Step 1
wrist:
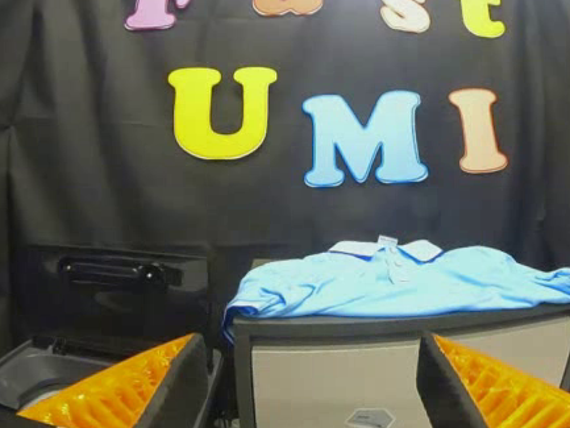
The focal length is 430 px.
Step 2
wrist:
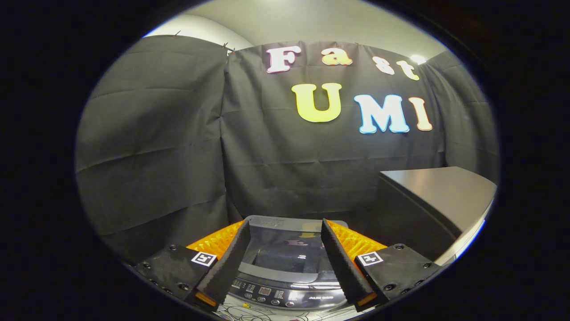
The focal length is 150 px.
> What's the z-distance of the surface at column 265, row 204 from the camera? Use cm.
~93 centimeters
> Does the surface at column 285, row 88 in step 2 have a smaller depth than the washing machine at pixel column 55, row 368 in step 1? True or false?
false
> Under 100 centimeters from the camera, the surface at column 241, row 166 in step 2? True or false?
true
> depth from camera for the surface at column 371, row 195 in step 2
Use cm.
~86 centimeters
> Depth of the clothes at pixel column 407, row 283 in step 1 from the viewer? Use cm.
~44 centimeters
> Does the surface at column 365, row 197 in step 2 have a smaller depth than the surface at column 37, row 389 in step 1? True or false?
false
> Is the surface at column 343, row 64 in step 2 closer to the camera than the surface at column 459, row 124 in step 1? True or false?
true
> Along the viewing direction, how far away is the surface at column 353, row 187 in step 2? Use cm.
~88 centimeters
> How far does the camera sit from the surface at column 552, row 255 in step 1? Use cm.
~107 centimeters
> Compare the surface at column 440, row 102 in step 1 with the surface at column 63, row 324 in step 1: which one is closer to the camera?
the surface at column 63, row 324 in step 1
